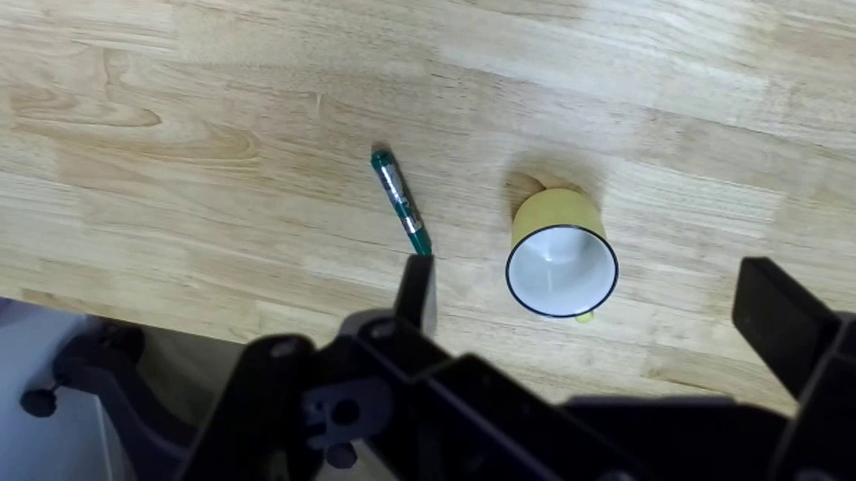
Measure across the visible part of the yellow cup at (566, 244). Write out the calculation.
True size ≈ 11.4 cm
Opposite edges: (554, 316), (575, 192)
Size in pixels = √((575 - 554)² + (316 - 192)²) = 126 px
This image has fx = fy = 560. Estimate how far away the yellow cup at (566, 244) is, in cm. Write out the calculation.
Distance = focal length × true size / size in pixels = 560 × 11.4 / 126 = 50.7 cm
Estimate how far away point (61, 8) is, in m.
0.487
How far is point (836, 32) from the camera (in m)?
0.455
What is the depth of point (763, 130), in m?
0.497
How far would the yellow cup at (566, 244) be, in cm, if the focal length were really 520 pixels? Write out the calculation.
Distance = focal length × true size / size in pixels = 520 × 11.4 / 126 = 47.0 cm
